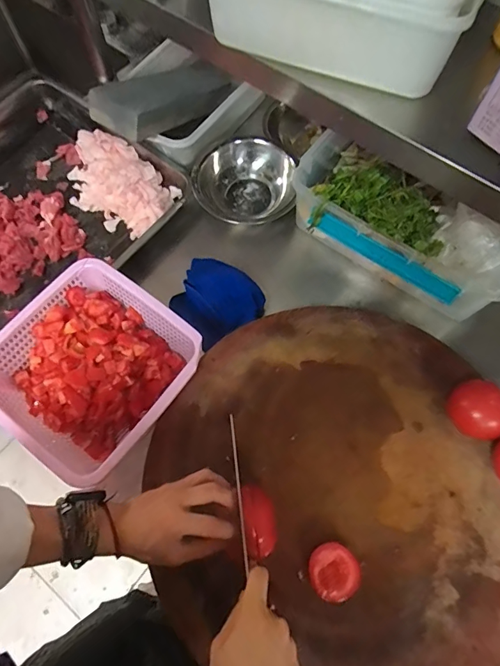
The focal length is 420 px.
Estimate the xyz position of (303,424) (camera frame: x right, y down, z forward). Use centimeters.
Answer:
(7.0, 12.0, 55.1)

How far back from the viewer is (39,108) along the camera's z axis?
2.661 ft

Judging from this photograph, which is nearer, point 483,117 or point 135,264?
point 483,117

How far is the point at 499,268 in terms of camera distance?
0.564 m

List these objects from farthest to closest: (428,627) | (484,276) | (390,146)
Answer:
(390,146)
(484,276)
(428,627)

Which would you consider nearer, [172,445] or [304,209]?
[172,445]

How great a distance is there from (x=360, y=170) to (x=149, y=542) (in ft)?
2.018

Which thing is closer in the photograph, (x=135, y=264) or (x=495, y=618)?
(x=495, y=618)

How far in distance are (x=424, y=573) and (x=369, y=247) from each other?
0.436 m

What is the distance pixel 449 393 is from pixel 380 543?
0.694 ft

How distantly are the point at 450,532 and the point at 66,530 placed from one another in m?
0.430

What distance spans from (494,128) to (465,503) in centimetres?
41.9

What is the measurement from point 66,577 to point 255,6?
1.397 m

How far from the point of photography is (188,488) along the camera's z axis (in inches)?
17.80

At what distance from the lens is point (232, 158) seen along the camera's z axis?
76.6cm

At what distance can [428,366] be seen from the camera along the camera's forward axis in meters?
0.577

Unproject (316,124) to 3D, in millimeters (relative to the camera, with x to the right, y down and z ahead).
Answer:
(133, -417, 838)

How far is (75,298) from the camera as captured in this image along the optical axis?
0.633m

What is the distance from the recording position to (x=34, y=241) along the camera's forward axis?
74.1 centimetres

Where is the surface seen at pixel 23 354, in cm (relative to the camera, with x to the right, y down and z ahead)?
(-33.1, 3.1, 61.5)

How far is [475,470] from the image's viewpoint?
0.526 metres

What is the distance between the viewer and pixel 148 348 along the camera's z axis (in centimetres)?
62.4

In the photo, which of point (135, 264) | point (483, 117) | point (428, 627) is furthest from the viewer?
point (135, 264)
